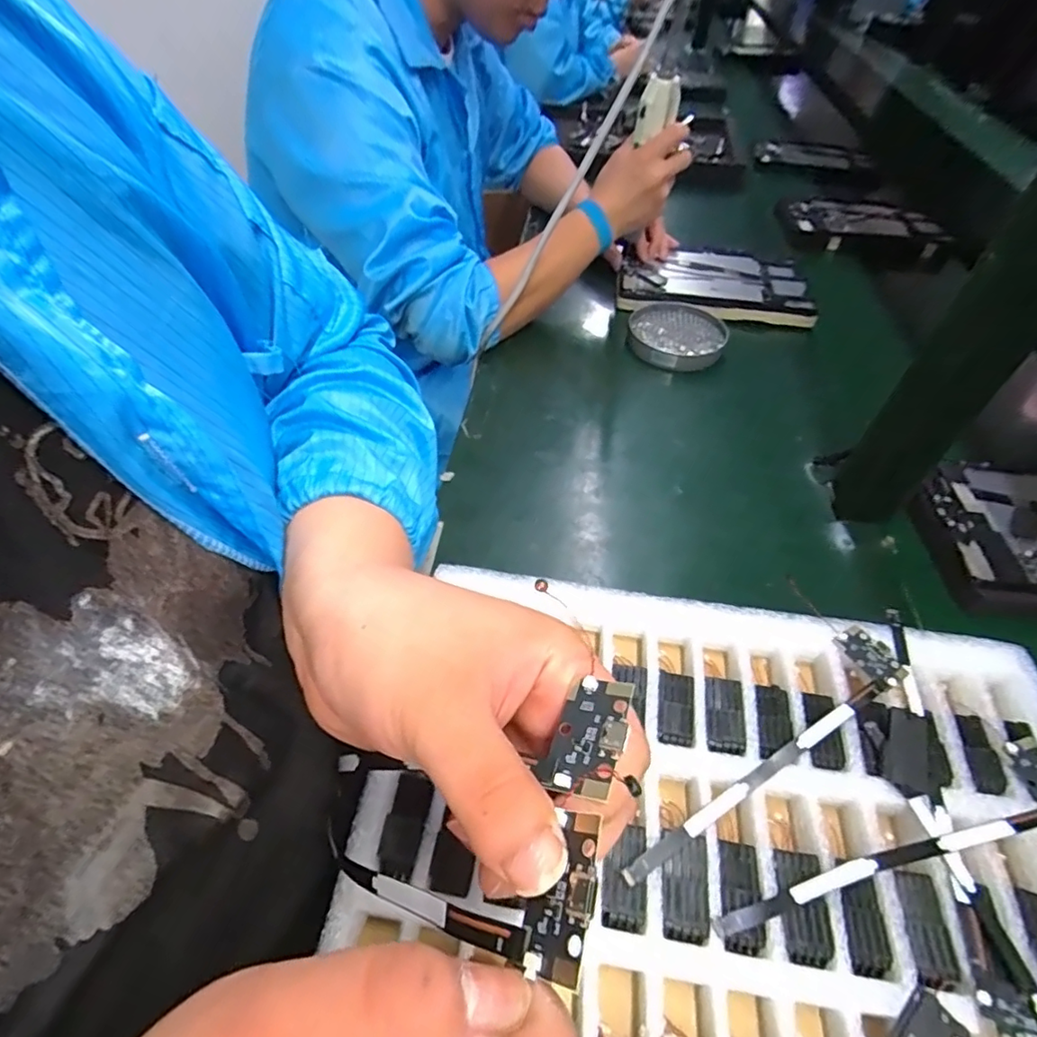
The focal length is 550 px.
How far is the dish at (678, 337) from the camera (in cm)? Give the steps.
Edge pixels: (626, 335), (729, 335)
True span ~ 12.4 cm
Apparent span = 729 - 626 = 103 px
Distance = focal length * true span / apparent span = 550 * 12.4 / 103 = 66.2 cm
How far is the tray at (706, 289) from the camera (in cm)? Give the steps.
Edge pixels: (616, 284), (816, 305)
True span ~ 26.9 cm
Apparent span = sqrt((816 - 616)**2 + (305 - 284)**2) = 201 px
Distance = focal length * true span / apparent span = 550 * 26.9 / 201 = 73.6 cm
